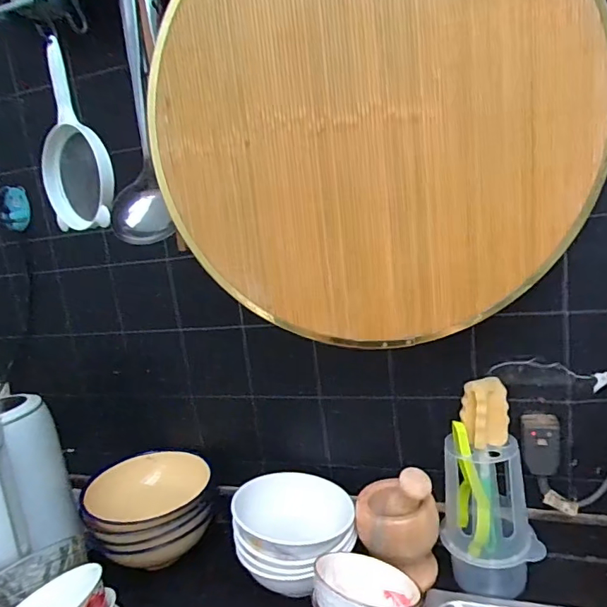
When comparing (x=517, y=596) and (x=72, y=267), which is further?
(x=72, y=267)

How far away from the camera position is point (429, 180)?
0.490 m

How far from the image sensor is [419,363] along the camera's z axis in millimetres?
666

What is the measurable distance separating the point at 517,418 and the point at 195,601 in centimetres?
48.2

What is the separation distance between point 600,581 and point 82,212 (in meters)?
0.774

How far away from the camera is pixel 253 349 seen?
0.742 meters

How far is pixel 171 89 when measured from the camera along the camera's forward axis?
0.489 m

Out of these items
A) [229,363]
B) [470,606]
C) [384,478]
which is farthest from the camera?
[229,363]

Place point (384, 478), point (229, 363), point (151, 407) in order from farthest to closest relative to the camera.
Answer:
point (151, 407)
point (229, 363)
point (384, 478)

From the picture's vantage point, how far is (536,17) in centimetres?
45.5

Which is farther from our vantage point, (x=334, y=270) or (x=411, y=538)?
(x=411, y=538)

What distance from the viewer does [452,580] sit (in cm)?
62.8

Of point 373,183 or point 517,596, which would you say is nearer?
point 373,183

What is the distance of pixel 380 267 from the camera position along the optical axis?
0.513m

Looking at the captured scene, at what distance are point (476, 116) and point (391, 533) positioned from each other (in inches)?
19.03

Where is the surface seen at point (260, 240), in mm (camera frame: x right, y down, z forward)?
(-46, -67, 518)

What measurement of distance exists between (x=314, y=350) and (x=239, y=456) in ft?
0.691

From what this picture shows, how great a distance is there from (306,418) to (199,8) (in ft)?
1.771

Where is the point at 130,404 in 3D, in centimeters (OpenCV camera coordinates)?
(-29.9, 17.4, 84.1)

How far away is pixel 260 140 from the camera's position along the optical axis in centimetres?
49.4

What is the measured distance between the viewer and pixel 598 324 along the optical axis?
23.05 inches

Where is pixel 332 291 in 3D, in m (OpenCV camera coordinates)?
(0.031, -0.013, 0.523)

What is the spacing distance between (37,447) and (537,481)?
0.683m
